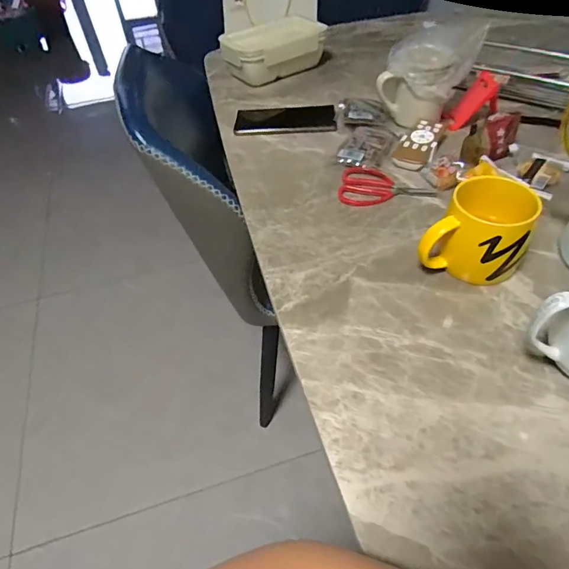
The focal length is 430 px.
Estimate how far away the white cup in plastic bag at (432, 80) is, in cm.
63.9
